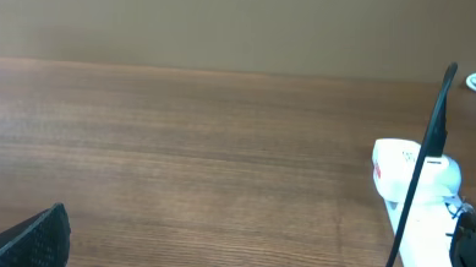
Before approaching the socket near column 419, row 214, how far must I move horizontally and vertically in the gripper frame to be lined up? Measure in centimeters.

right: 13.0 centimetres, down: 16.4 centimetres

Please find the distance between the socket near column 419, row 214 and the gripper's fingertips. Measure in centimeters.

27.8 centimetres

